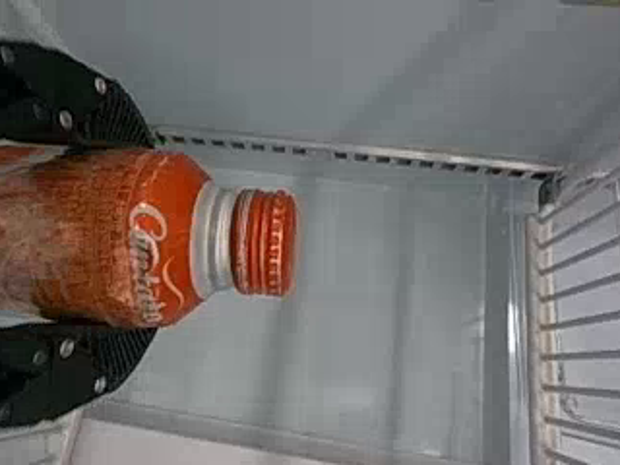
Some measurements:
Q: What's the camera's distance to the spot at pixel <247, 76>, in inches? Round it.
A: 9 inches
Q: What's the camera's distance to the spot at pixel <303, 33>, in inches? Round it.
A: 7 inches
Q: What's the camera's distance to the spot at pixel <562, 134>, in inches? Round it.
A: 9 inches
